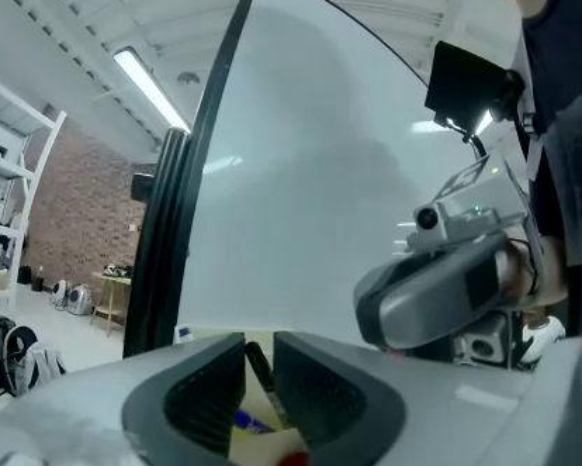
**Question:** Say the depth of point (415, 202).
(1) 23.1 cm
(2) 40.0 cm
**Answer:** 2

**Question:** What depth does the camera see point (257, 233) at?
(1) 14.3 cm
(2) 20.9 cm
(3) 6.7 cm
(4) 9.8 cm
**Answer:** 2

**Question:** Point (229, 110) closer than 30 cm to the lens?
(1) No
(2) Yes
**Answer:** 2

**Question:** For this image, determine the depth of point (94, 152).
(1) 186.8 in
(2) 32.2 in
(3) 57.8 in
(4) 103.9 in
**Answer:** 4

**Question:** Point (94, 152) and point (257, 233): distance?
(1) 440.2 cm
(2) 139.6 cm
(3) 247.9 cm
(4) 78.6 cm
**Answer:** 1

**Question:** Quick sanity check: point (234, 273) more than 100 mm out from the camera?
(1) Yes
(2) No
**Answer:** 1

